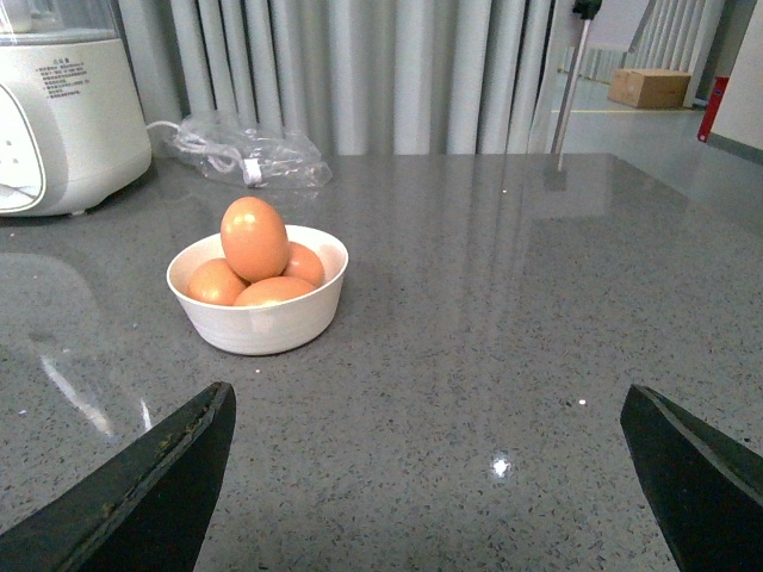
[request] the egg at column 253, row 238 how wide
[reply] 4.2 cm
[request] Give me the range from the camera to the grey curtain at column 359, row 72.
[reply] 69.3 cm
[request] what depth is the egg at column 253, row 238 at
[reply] 30.1 cm
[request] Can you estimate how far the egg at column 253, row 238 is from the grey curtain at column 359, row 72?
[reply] 48.9 cm
